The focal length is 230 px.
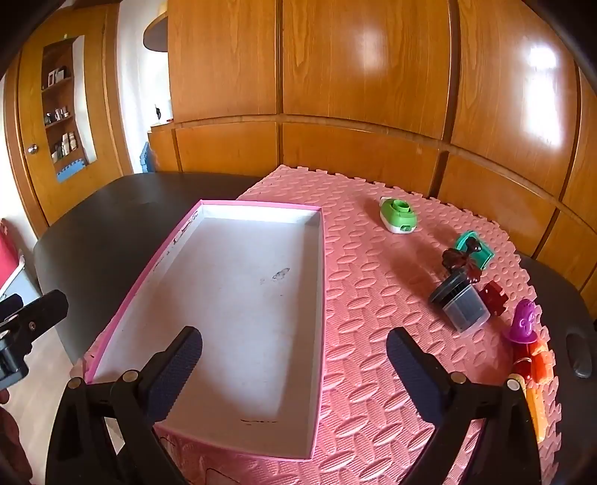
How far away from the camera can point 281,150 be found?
0.534m

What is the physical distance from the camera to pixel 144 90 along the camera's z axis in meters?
0.989

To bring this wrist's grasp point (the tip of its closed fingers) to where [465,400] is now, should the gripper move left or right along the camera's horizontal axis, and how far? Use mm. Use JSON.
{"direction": "right", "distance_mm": 56}

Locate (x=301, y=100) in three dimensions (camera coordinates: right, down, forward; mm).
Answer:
(18, -364, 433)

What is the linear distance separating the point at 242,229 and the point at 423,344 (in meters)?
0.274

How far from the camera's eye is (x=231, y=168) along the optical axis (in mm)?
619

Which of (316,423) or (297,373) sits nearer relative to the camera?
(316,423)

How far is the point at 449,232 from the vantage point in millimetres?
350

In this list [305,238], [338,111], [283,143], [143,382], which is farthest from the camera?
[283,143]

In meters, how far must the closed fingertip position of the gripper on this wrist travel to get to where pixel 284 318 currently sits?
0.090

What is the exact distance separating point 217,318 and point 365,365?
147 millimetres

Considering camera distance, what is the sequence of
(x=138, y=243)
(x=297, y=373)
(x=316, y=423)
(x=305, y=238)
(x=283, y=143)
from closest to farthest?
(x=316, y=423) < (x=297, y=373) < (x=305, y=238) < (x=138, y=243) < (x=283, y=143)

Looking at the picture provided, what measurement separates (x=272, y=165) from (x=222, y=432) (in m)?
0.580

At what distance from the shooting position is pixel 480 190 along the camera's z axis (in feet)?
1.264

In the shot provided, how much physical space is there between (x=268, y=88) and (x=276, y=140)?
0.139 m

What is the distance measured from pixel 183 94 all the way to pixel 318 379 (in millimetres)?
768

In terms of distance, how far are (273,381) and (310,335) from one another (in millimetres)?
55

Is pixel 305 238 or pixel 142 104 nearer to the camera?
pixel 305 238

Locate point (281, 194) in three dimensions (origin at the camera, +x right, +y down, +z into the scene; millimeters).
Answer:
(-23, -124, 418)

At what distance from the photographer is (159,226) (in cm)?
39.5

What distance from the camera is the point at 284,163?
55.3 centimetres

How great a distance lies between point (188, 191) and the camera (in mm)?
520

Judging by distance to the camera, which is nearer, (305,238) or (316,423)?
(316,423)

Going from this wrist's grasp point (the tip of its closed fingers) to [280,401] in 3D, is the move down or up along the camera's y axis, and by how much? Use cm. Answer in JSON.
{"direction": "down", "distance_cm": 7.5}

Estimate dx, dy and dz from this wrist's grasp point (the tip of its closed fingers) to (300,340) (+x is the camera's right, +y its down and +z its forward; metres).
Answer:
(0.005, 0.036, 0.070)

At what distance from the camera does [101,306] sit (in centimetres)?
23.6

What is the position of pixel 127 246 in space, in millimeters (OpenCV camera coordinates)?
(-312, -27, 349)
